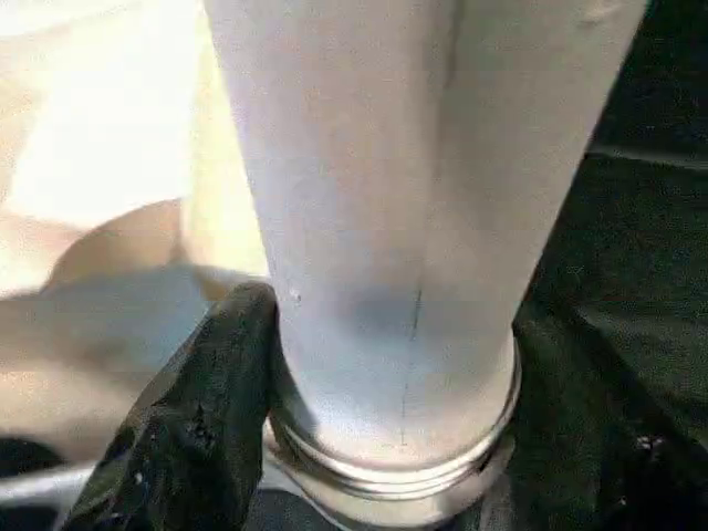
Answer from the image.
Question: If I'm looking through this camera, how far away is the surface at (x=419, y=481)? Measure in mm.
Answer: Around 90 mm.

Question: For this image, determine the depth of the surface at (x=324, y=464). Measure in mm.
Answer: Around 92 mm.

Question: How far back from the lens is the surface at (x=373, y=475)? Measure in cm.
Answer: Around 9.0 cm.

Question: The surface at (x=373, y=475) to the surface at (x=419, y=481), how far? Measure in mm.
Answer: Around 10 mm.

